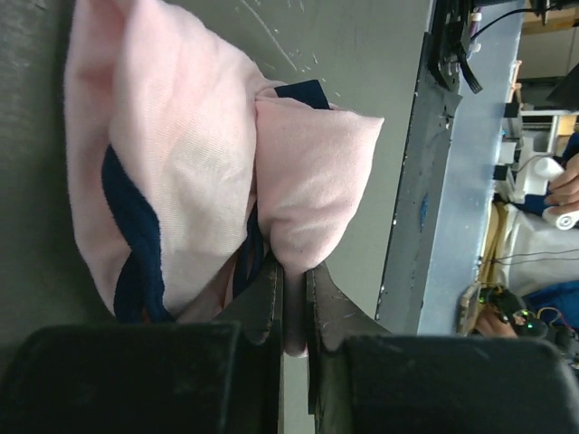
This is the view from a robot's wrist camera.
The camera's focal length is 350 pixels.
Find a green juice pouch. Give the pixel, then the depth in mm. The camera can't see the green juice pouch from here.
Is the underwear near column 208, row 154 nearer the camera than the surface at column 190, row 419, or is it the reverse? the surface at column 190, row 419
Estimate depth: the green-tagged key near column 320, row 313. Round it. I don't see a green-tagged key.
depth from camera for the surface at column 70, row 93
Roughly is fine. 78 millimeters
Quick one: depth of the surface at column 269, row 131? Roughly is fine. 111 millimeters
